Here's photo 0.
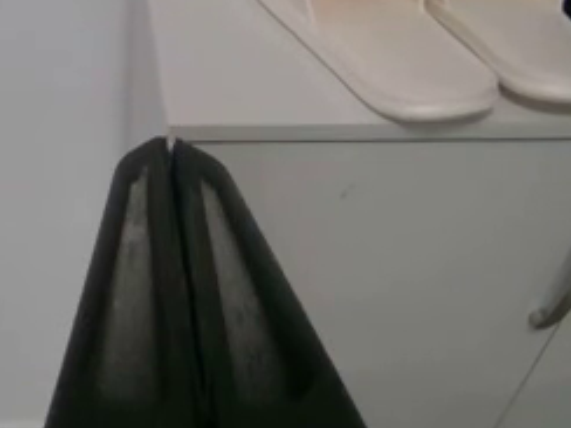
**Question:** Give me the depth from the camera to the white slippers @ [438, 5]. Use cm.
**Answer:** 42.9 centimetres

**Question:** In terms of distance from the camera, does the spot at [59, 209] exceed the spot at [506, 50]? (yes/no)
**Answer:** yes

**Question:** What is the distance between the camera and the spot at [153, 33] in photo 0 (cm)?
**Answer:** 40.0 centimetres

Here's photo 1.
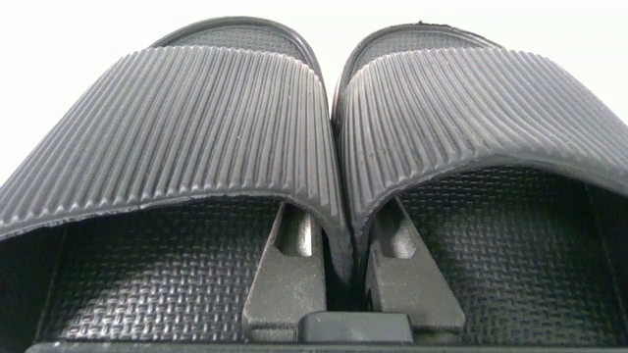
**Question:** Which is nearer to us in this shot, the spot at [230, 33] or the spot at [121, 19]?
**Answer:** the spot at [230, 33]

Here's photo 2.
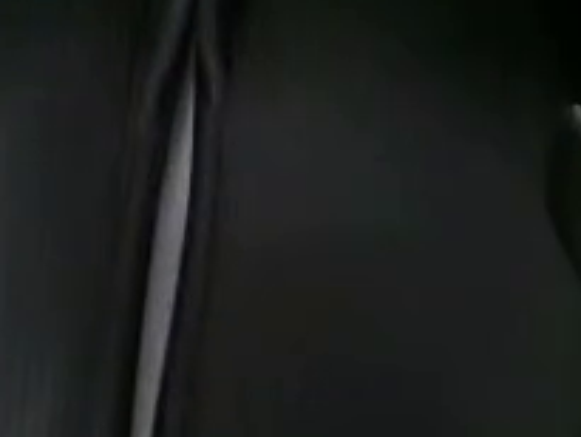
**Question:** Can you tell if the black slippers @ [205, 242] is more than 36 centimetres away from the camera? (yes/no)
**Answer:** no

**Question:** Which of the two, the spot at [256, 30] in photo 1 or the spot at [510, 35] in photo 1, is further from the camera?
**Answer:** the spot at [510, 35] in photo 1

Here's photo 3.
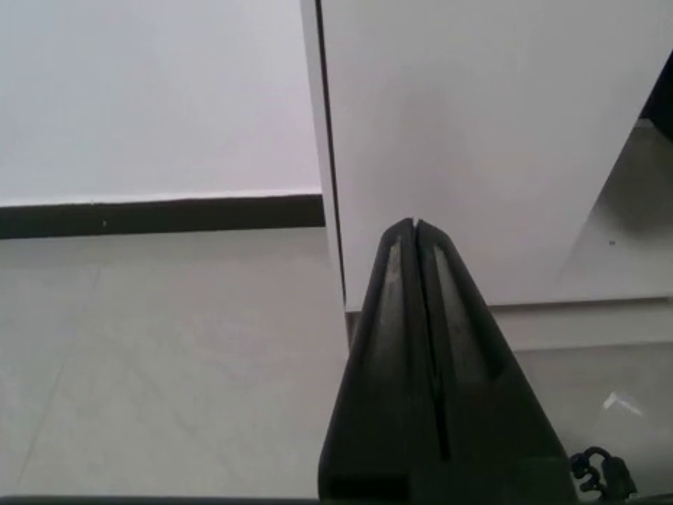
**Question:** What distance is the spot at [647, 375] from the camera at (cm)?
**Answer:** 59.3 centimetres

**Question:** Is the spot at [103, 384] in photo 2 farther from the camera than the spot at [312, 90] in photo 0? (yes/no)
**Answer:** no

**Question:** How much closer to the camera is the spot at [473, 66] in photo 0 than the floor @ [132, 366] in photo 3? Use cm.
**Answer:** 25.8 centimetres

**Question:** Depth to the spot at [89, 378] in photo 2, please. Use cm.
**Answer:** 18.8 centimetres

